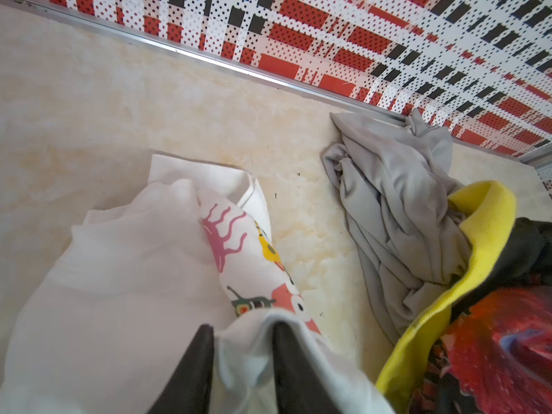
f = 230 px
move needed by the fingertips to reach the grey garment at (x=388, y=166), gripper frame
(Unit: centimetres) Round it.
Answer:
17 cm right, 1 cm up, 19 cm forward
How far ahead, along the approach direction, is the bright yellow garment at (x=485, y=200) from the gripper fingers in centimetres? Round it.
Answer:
13 cm
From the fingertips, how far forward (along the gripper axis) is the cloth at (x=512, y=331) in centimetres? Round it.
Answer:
5 cm
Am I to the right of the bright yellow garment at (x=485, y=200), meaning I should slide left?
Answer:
no
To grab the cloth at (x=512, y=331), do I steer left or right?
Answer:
right
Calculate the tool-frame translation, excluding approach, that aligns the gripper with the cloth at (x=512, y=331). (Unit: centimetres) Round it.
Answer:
20 cm right, 7 cm down
